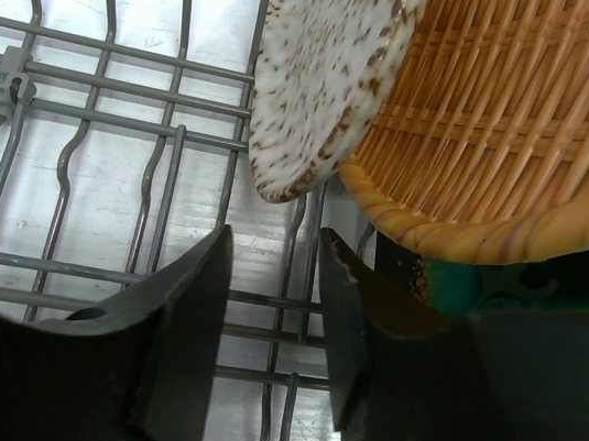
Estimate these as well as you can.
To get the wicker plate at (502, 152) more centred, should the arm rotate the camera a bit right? Yes
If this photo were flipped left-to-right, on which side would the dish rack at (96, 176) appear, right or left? Right
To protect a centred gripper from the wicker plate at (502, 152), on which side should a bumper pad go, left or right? Right
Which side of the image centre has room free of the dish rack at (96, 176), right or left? Right
